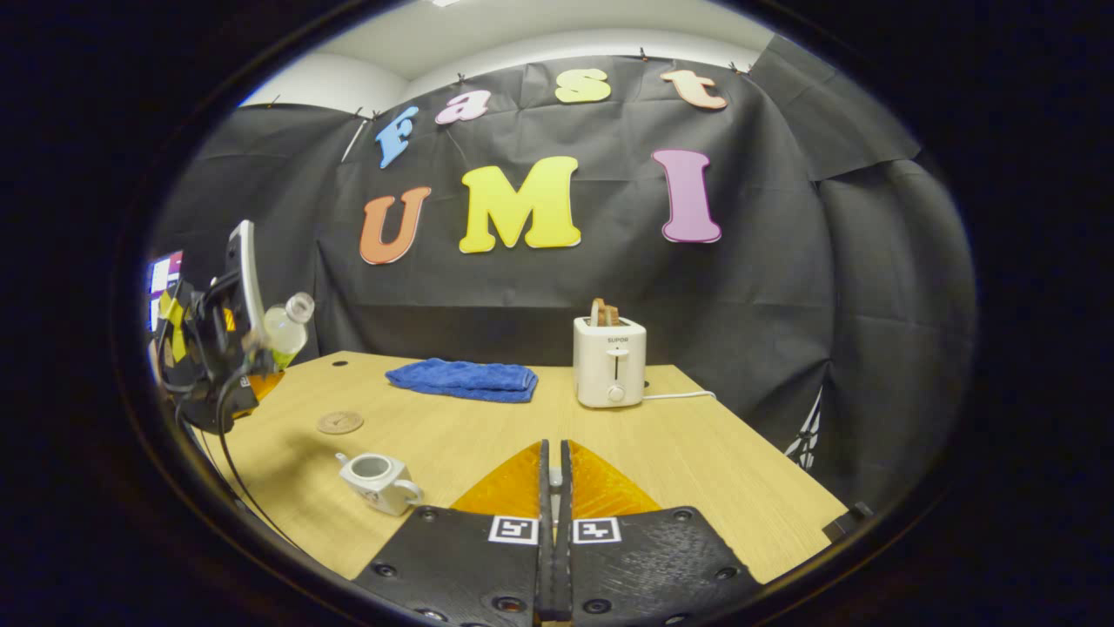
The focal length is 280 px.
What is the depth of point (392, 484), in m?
0.176
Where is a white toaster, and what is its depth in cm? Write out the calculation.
Position in the image: (609, 347)
Edge pixels: (573, 362), (644, 362)
Size in the image = 644 - 573 = 71 px
Actual size ≈ 13.2 cm
Depth = focal length · actual size / size in the image = 280 · 13.2 / 71 = 52.1 cm
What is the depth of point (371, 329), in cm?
84.2
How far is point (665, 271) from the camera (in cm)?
66.0
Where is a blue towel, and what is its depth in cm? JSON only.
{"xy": [485, 381], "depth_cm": 57.4}
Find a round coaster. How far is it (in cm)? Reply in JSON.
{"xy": [342, 421], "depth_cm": 34.8}
